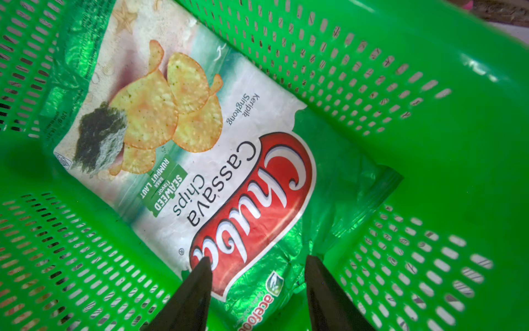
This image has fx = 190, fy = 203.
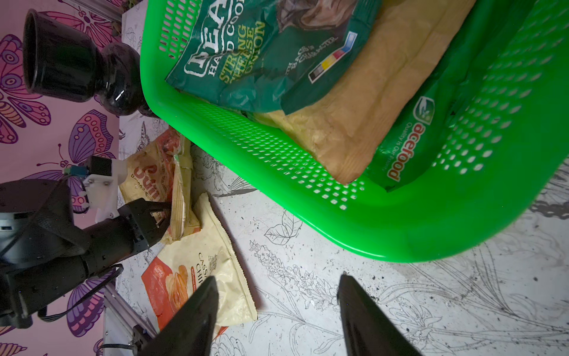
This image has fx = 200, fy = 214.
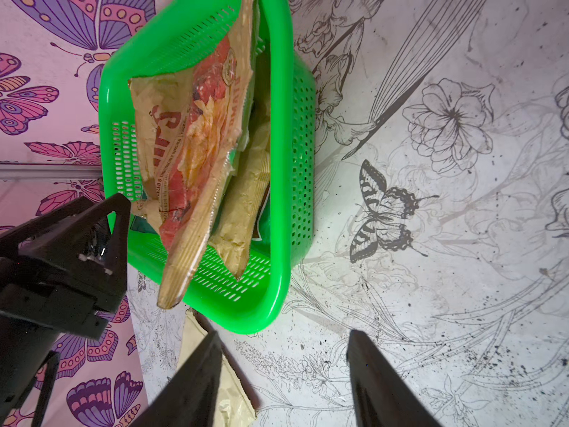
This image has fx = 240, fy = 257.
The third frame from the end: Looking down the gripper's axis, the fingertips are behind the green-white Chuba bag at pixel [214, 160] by 7.9 cm.
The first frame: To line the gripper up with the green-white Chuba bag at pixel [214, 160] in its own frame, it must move 1.9 cm up.
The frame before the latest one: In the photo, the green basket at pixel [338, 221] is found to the right of the gripper.
